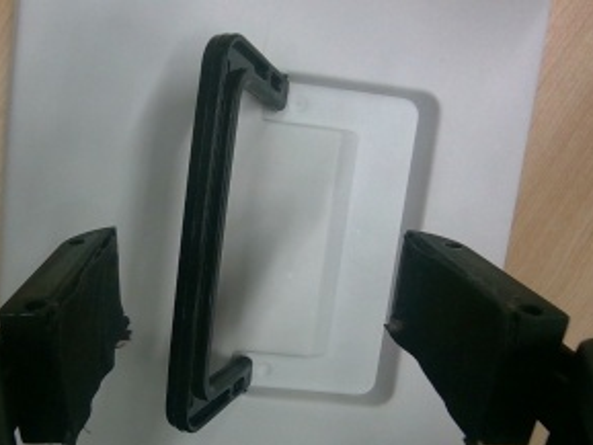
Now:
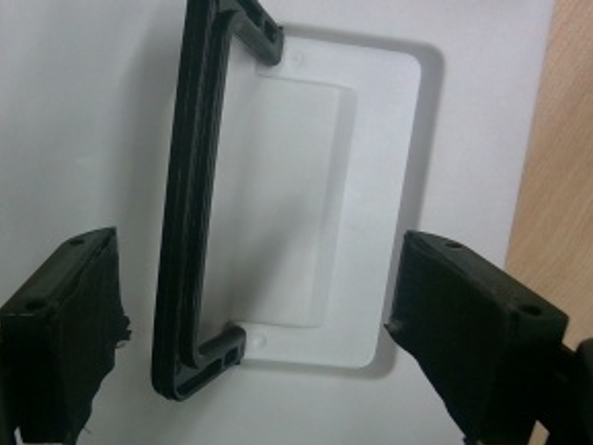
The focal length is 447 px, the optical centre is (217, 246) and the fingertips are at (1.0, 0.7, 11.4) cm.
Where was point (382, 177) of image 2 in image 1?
[382, 214]
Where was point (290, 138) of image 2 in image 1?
[294, 178]
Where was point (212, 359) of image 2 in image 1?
[221, 391]
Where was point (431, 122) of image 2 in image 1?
[428, 162]
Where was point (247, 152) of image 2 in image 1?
[254, 194]
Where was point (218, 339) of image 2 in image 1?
[226, 370]
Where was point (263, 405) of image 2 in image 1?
[269, 430]
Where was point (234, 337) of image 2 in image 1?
[242, 366]
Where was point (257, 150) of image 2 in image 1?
[263, 190]
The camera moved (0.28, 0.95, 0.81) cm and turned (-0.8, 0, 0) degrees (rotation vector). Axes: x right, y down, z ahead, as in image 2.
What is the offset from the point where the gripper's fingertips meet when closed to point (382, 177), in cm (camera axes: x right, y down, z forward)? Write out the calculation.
In image 1: (382, 214)
Lens distortion: small
Corrected for the turn = (382, 214) rotated by (0.8, 0, 0) degrees = (382, 208)
Parallax in y = 208 - 177 = 31 px
Pixels from centre = 208 - 246 = -38 px
Depth = (focal length * move down - pixels from centre * move ahead) / parallax = (447 * 0.95 - (-38) * 0.81) / 31 = (424.65 - (-30.78)) / 31 = 455.43 / 31 = 14.7 cm
Right of the camera = (x - centre x) * depth / focal length = (382 - 217) * 14.7 / 447 = 5.4 cm
Down from the camera = (y - centre y) * depth / focal length = (177 - 246) * 14.7 / 447 = -2.3 cm
From the fingertips = (right, down, depth) - fingertips = (5.4, -2.3, 14.7) - (1.0, 0.7, 11.4) = (4.4, -3.0, 3.3) cm
Would closing now pinch that exact spot? no
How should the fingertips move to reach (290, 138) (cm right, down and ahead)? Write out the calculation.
In image 1: (294, 178)
Lens distortion: small
Corrected for the turn = (294, 178) rotated by (0.8, 0, 0) degrees = (294, 172)
Parallax in y = 172 - 138 = 34 px
Pixels from centre = 172 - 246 = -74 px
Depth = (focal length * move down - pixels from centre * move ahead) / parallax = (447 * 0.95 - (-74) * 0.81) / 34 = (424.65 - (-59.94)) / 34 = 484.59 / 34 = 14.3 cm
Right of the camera = (x - centre x) * depth / focal length = (290 - 217) * 14.3 / 447 = 2.3 cm
Down from the camera = (y - centre y) * depth / focal length = (138 - 246) * 14.3 / 447 = -3.5 cm
From the fingertips = (right, down, depth) - fingertips = (2.3, -3.5, 14.3) - (1.0, 0.7, 11.4) = (1.3, -4.2, 2.9) cm
Would closing now pinch that exact spot? no
